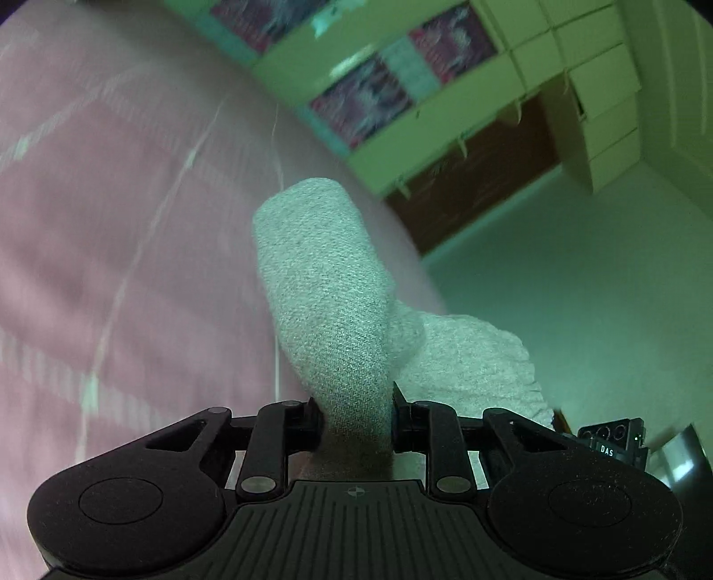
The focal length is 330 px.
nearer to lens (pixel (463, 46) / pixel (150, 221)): Pixel (150, 221)
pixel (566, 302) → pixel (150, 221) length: 2.74 m
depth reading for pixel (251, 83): 0.76 m
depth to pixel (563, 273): 2.36 m
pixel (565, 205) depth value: 2.53 m
